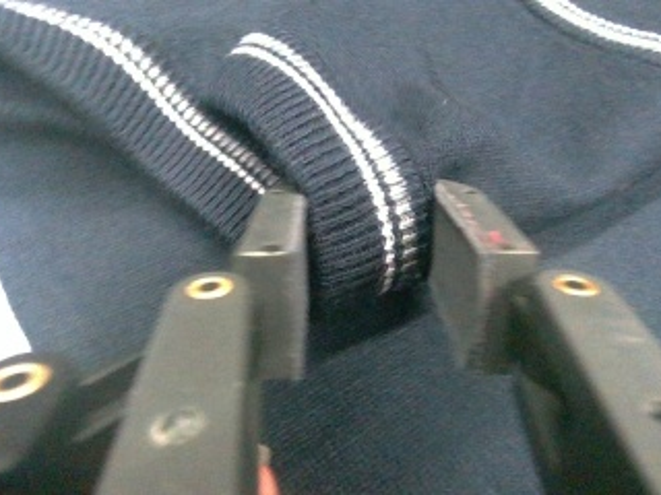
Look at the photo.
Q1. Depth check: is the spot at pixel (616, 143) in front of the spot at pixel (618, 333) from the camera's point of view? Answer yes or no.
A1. no

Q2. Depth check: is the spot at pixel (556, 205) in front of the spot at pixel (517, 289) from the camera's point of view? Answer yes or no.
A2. no

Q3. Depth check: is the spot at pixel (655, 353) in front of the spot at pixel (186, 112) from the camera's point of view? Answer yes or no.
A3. yes

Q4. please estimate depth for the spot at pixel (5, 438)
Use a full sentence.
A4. The spot at pixel (5, 438) has a depth from the camera of 5.4 cm.

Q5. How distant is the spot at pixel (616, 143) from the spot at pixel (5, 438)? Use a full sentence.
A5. The distance of the spot at pixel (5, 438) from the spot at pixel (616, 143) is about 17.6 cm.

